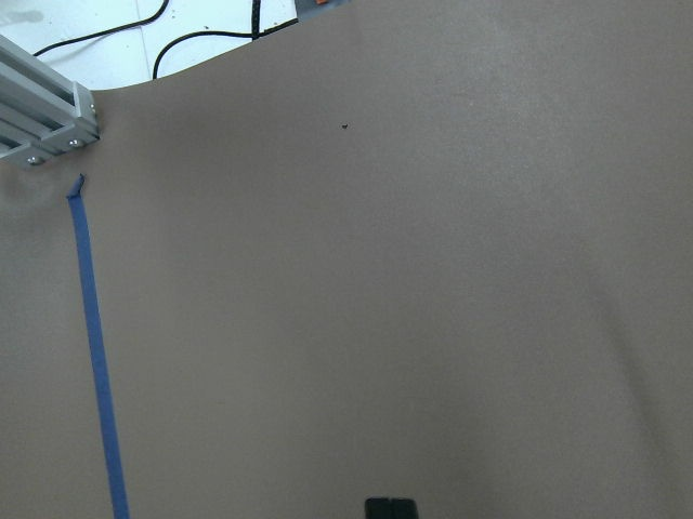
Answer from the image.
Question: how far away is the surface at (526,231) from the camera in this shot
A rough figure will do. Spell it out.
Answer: twenty-six centimetres

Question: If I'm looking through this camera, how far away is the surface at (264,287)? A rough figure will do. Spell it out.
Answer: twenty-nine centimetres

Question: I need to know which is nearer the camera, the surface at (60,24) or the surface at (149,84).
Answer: the surface at (149,84)

